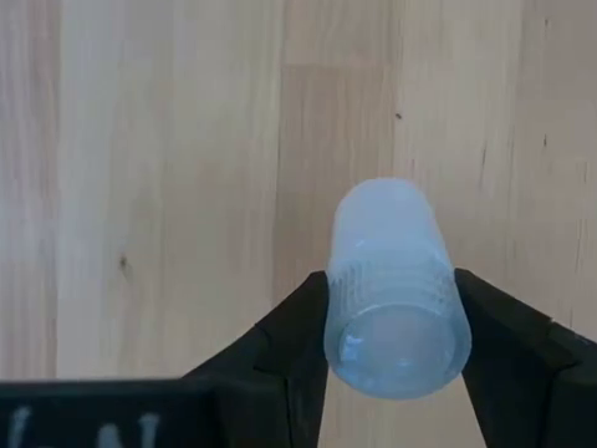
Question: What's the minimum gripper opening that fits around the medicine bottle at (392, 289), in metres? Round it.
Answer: 0.03

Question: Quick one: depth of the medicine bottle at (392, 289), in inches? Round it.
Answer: 3

